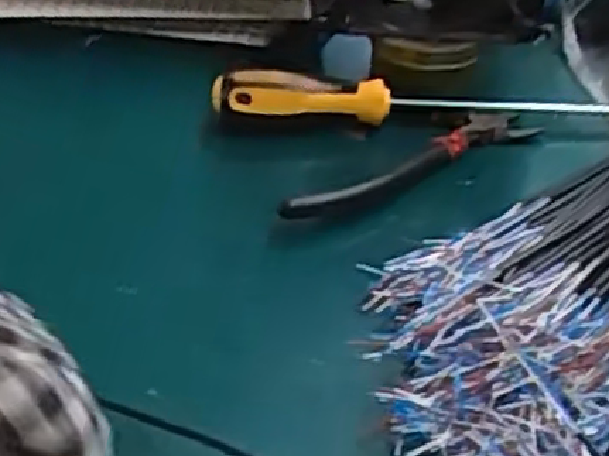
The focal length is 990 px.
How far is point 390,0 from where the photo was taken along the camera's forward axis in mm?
512

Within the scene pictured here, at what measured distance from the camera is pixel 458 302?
1.239 feet

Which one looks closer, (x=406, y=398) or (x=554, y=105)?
(x=406, y=398)

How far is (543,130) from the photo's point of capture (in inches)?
19.12

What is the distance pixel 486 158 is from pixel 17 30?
10.72 inches

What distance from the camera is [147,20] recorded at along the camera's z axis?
554 mm

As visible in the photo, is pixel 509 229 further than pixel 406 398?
Yes

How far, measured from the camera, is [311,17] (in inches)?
21.39

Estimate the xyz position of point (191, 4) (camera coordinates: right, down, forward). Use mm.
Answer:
(-61, -121, 542)

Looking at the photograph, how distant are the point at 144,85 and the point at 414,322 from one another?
23.1 cm

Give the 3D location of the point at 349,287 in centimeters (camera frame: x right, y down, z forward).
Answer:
(1.9, 2.4, 41.0)

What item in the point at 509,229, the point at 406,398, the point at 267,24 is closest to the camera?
the point at 406,398

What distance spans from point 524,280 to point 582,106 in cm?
14.2

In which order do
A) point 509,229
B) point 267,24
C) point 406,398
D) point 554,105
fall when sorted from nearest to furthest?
1. point 406,398
2. point 509,229
3. point 554,105
4. point 267,24

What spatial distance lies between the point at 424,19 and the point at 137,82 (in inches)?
6.18

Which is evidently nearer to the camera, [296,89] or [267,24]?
[296,89]

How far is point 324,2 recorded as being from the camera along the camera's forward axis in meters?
0.537

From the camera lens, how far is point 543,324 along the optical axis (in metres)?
0.359

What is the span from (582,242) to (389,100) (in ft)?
0.460

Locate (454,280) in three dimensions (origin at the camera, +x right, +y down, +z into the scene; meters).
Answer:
(0.059, 0.021, 0.390)

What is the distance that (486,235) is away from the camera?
0.407m

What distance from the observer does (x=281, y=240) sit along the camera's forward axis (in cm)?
44.3

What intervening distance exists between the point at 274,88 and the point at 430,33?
90 millimetres
